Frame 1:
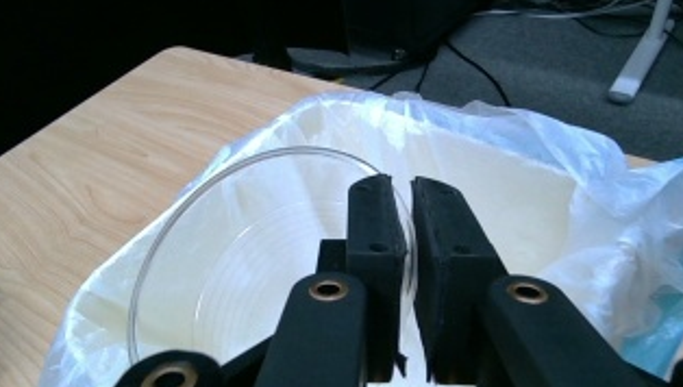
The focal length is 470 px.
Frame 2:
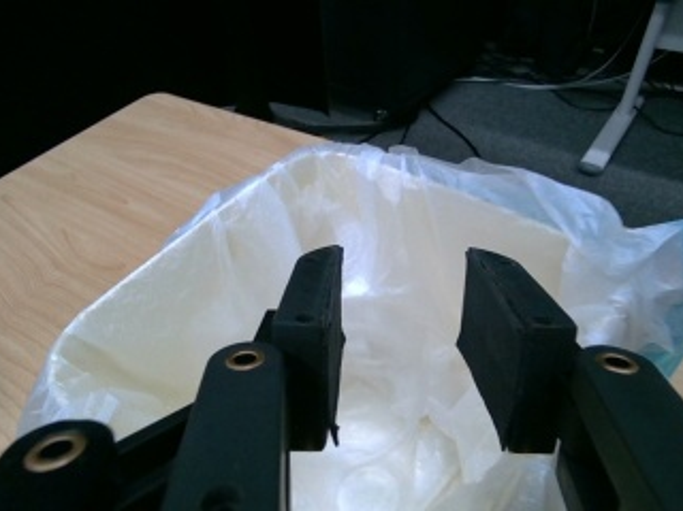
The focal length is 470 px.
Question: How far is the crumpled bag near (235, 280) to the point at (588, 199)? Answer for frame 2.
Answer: Around 0.150 meters

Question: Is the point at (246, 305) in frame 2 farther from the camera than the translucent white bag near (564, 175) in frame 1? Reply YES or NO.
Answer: YES

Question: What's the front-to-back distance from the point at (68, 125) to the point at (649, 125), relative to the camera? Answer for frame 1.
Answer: Around 0.713 meters

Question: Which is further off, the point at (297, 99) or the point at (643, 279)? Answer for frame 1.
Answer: The point at (297, 99)

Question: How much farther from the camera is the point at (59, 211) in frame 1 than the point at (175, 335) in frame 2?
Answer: 0.253 meters

